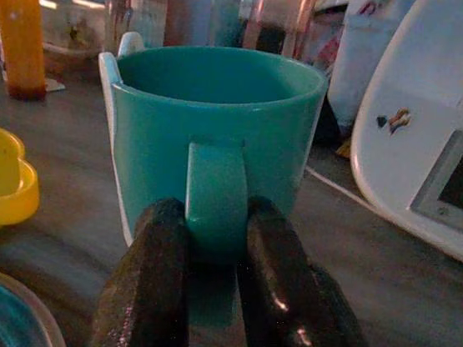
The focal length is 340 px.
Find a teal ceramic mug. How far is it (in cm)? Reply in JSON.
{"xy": [212, 124], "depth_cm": 9.3}
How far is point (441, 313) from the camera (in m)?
0.219
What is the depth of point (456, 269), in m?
0.260
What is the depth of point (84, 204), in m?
0.259
